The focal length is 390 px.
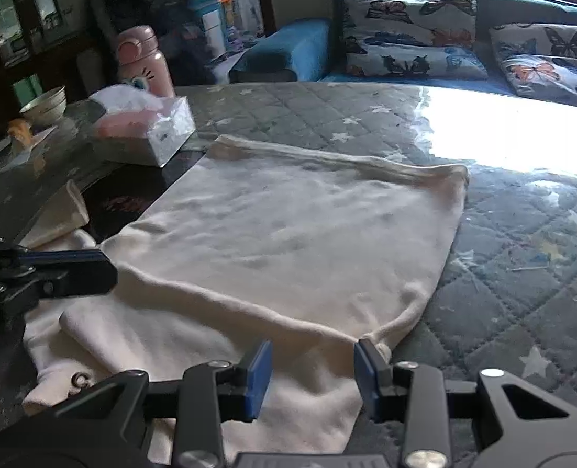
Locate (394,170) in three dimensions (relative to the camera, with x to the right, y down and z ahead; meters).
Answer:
(0.097, -0.060, 0.350)

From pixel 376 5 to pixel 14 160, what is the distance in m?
1.552

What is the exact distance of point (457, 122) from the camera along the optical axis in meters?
0.430

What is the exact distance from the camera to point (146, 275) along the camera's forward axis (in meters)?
0.277

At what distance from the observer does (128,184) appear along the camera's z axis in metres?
0.442

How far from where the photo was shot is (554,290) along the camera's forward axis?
22.7 centimetres

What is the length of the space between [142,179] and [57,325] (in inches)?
8.97

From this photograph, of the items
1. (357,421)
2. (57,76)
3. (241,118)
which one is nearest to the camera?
(357,421)

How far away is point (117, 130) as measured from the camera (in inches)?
17.49

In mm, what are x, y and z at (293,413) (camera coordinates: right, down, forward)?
(2, 90, 182)

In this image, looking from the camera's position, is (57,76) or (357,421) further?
(57,76)

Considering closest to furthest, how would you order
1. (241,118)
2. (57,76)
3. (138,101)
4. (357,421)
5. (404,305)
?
(357,421) < (404,305) < (138,101) < (241,118) < (57,76)

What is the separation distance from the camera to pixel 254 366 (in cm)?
10.1

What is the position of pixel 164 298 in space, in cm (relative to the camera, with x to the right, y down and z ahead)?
(-8.7, 4.4, 26.1)

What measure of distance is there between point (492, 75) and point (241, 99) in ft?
4.329

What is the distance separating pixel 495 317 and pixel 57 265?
26.6 cm

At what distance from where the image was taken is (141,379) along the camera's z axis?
8.3 centimetres

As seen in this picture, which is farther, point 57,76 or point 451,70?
point 57,76

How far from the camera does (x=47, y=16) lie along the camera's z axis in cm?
217.5

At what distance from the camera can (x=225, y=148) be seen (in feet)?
1.437

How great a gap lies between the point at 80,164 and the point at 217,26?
3178 mm

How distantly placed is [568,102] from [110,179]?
61.39 inches

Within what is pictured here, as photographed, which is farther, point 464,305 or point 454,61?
point 454,61
